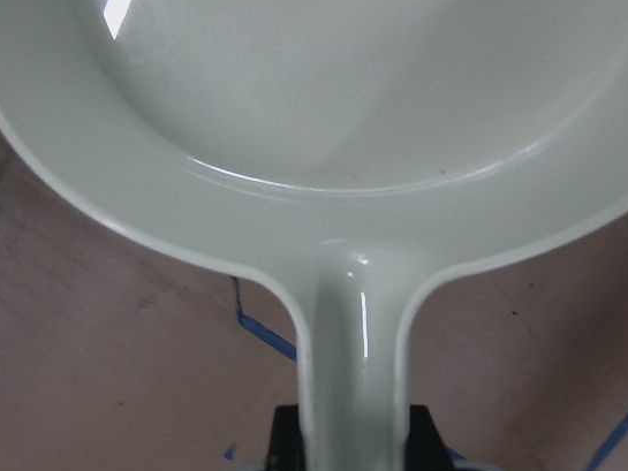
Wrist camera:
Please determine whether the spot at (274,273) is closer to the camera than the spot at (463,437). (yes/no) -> yes
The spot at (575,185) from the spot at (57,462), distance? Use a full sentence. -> The straight-line distance between the spot at (575,185) and the spot at (57,462) is 426mm.
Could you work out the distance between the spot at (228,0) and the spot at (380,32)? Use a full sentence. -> Going straight from the spot at (228,0) to the spot at (380,32) covers 53mm.
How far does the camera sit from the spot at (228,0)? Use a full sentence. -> The range from the camera to the spot at (228,0) is 184mm.
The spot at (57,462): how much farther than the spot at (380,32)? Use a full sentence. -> Along the optical axis, the spot at (57,462) is offset behind the spot at (380,32) by 230mm.
